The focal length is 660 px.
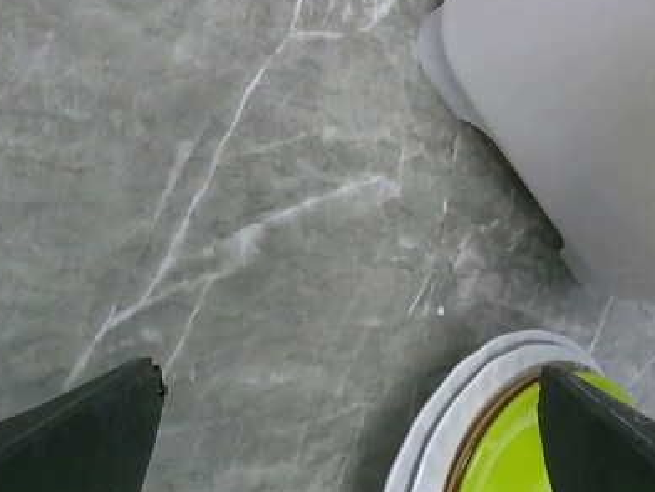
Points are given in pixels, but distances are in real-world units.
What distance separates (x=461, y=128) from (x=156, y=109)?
0.172 meters

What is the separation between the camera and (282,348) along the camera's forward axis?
0.289m

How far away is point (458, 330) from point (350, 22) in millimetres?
167

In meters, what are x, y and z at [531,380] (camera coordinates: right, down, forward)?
(0.099, 0.065, 0.308)

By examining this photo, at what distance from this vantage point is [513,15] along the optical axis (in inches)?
11.06

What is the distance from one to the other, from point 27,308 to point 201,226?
7.2 centimetres

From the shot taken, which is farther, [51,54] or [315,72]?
[315,72]

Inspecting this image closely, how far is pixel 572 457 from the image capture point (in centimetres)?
11.8

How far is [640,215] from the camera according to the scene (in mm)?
316

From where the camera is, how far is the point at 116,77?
25.2cm

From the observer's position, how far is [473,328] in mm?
363

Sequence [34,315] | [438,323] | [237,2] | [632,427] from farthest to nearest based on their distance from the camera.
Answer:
[438,323] > [237,2] > [34,315] > [632,427]

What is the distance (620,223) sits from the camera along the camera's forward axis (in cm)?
33.4

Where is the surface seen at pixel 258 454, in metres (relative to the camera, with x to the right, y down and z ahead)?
(-0.030, 0.090, 0.280)

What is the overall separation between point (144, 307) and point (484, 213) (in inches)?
7.95

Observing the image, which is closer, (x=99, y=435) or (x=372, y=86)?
(x=99, y=435)

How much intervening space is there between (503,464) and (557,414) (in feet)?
0.605

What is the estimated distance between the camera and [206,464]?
26.5 centimetres

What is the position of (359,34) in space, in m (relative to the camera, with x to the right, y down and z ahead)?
(0.016, -0.100, 0.321)

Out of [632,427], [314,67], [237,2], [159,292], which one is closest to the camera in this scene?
[632,427]

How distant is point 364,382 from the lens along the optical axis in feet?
1.033

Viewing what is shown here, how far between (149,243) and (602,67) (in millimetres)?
191

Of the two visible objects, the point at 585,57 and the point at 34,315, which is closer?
the point at 34,315
